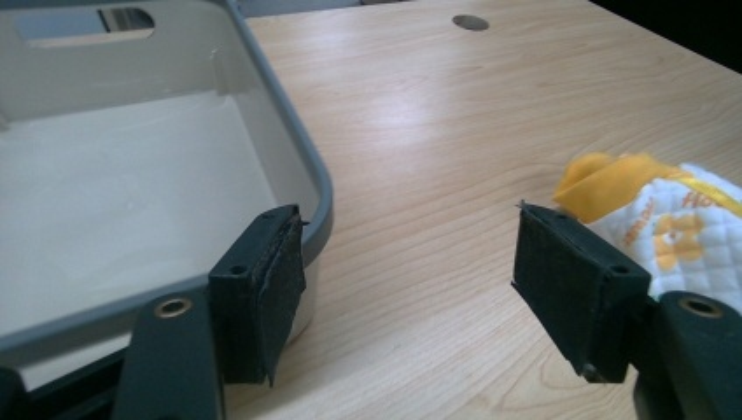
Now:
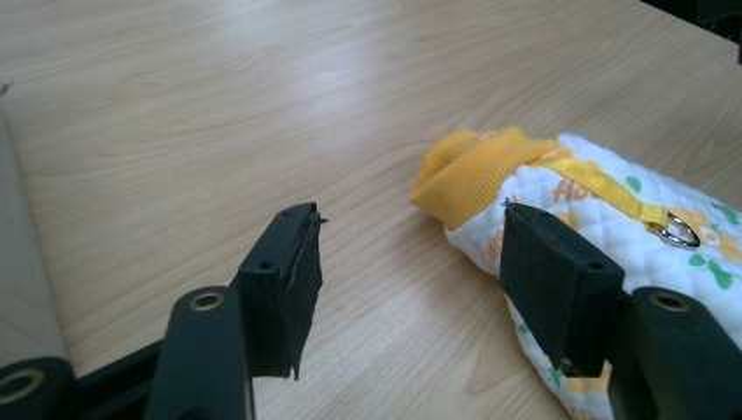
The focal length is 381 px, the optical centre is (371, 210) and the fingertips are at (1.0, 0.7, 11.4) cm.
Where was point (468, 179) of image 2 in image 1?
[610, 184]
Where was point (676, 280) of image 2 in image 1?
out of view
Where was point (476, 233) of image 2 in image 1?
[616, 223]
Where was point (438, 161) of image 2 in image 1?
[581, 171]
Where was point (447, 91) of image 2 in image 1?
[565, 128]
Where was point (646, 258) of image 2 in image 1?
out of view
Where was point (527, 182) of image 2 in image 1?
[661, 190]
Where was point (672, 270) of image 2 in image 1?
out of view
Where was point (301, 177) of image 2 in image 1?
[451, 176]
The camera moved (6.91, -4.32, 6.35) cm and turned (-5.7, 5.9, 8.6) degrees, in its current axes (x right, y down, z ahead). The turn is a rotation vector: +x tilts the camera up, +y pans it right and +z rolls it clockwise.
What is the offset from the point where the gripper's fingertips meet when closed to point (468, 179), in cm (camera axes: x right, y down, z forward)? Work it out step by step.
Same point in image 1: (610, 184)
Lens distortion: small
Corrected for the turn = (610, 184) rotated by (5.7, -5.9, -8.6) degrees = (553, 117)
Shift in x = 553 - 468 = 85 px
Pixels from centre = 553 - 371 = 182 px
Depth = (focal length * move right - pixels from centre * move ahead) / shift = (381 * 6.91 - 182 * 6.35) / 85 = (2632.71 - 1155.7) / 85 = 1477.01 / 85 = 17.4 cm
Right of the camera = (x - centre x) * depth / focal length = (468 - 371) * 17.4 / 381 = 4.4 cm
Down from the camera = (y - centre y) * depth / focal length = (179 - 210) * 17.4 / 381 = -1.4 cm
From the fingertips = (right, down, depth) - fingertips = (4.4, -1.4, 17.4) - (1.0, 0.7, 11.4) = (3.4, -2.1, 6.0) cm
Would the fingertips close on that exact spot? no
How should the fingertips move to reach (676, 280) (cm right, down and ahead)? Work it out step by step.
Same point in image 1: out of view, so can't triangulate
Depth: about 13.1 cm
Right of the camera = (x - centre x) * depth / focal length = (676 - 371) * 13.1 / 381 = 10.5 cm
Down from the camera = (y - centre y) * depth / focal length = (280 - 210) * 13.1 / 381 = 2.4 cm
From the fingertips = (right, down, depth) - fingertips = (10.5, 2.4, 13.1) - (1.0, 0.7, 11.4) = (9.5, 1.7, 1.7) cm
Would the fingertips close on that exact spot? no
